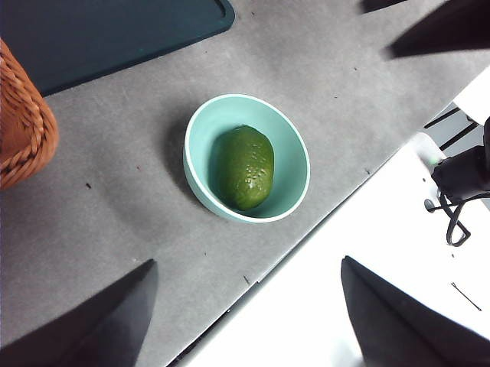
Measured sideways from the fingers, the position of the bowl located at (298, 153) is two inches right.
Along the tool axis, the bowl located at (298, 153) sits beyond the tool tip by nine inches.
